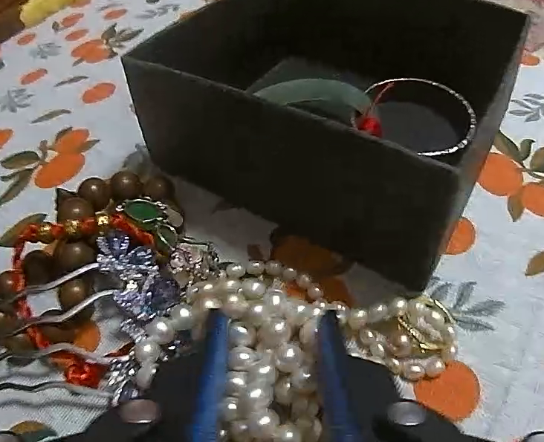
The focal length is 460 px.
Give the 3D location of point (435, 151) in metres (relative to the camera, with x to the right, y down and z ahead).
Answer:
(0.071, -0.030, 0.189)

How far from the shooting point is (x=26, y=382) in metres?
0.135

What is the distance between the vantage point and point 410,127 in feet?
0.675

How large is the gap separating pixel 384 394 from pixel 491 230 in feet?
0.335

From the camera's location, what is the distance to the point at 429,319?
14.0 cm

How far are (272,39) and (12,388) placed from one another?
20.5 centimetres

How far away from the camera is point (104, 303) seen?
15.6 centimetres

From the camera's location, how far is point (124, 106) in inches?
9.37

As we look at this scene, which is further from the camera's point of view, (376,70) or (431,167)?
(376,70)

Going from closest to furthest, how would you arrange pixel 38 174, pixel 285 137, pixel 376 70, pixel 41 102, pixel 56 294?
pixel 285 137 → pixel 56 294 → pixel 38 174 → pixel 376 70 → pixel 41 102

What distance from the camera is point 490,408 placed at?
120mm

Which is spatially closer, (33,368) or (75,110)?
(33,368)

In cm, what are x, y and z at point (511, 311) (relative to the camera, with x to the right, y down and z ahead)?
(8.2, 3.1, 14.0)

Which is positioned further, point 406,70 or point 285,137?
point 406,70

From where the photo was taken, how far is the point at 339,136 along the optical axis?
0.121 m

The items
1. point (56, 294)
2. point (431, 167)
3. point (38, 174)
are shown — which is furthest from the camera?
point (38, 174)

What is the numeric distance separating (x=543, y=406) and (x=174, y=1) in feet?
1.199

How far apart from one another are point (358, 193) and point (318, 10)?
14.5 cm

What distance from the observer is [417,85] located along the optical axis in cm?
21.3

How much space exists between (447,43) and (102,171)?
0.579 feet

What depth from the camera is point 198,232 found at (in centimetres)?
17.5

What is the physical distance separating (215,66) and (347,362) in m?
0.154

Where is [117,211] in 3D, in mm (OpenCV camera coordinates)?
(-55, -3, 156)
